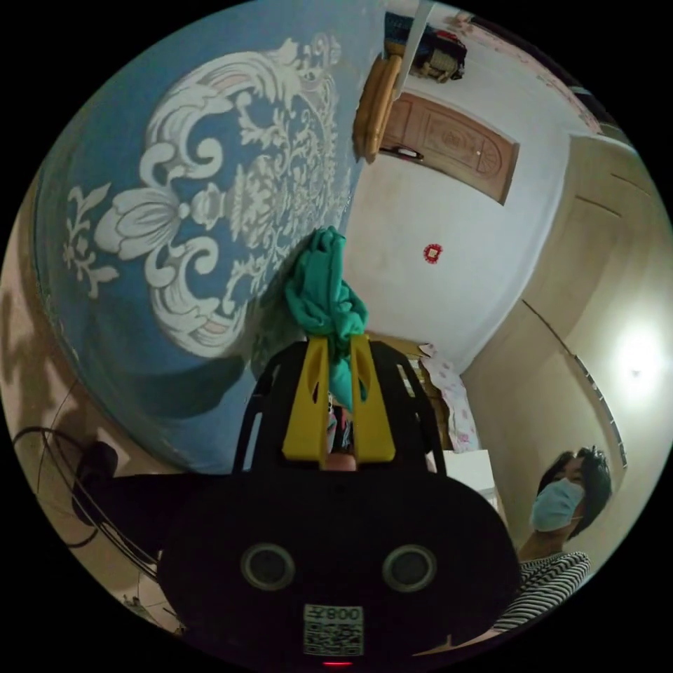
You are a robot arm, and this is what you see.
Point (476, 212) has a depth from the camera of 206 cm.
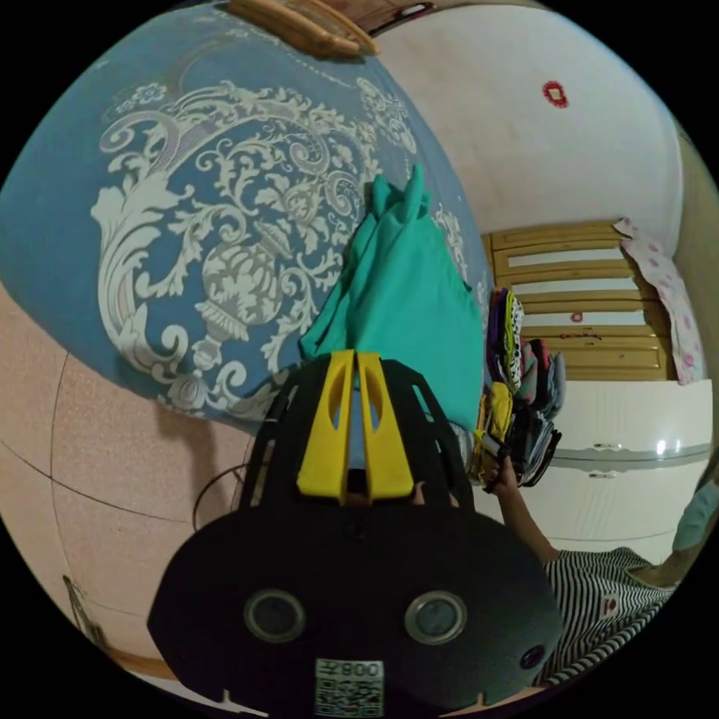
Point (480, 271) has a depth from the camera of 97 cm.
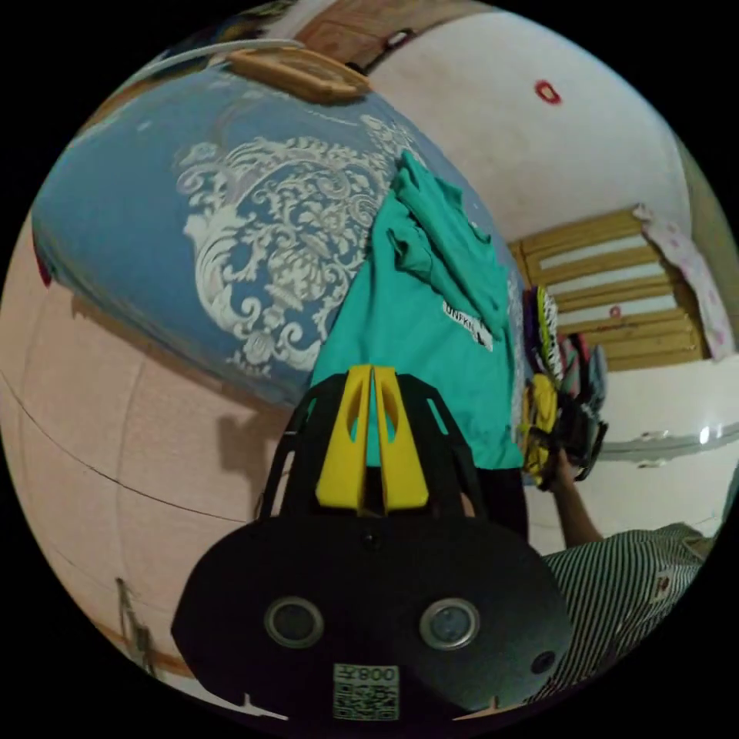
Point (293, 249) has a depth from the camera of 26 cm.
